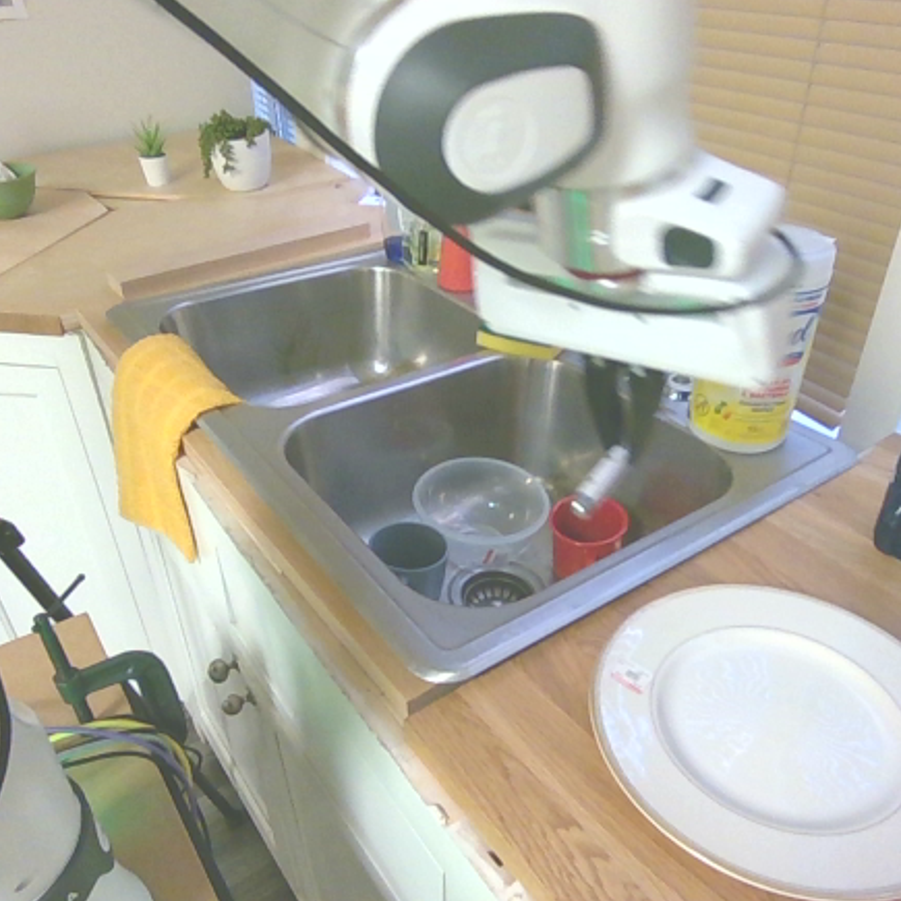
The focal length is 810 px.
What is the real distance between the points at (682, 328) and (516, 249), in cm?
11.2
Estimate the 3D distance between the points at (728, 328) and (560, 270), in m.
0.107
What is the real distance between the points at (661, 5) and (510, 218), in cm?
16.2
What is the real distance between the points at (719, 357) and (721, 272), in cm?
6.0
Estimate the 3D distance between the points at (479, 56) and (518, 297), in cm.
20.9
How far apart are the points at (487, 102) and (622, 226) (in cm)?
11.3
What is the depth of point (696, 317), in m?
0.449
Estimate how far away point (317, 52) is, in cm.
38.3
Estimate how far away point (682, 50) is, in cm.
37.2
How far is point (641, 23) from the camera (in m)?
0.353
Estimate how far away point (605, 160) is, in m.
0.394
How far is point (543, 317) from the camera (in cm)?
51.9
